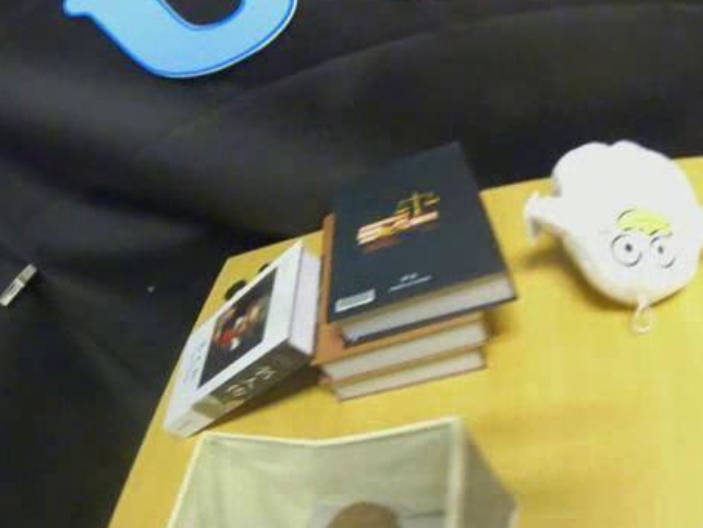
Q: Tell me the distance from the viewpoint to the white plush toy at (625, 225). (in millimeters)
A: The camera is 404 millimeters from the white plush toy at (625, 225).
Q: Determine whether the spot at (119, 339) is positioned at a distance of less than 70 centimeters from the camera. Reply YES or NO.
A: NO.
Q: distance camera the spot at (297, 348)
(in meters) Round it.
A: Approximately 0.46 meters.
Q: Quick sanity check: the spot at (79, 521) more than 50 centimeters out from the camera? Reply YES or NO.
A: YES.
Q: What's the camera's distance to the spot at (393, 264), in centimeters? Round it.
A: Roughly 46 centimeters from the viewpoint.
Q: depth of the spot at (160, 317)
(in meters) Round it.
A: Roughly 1.01 meters.
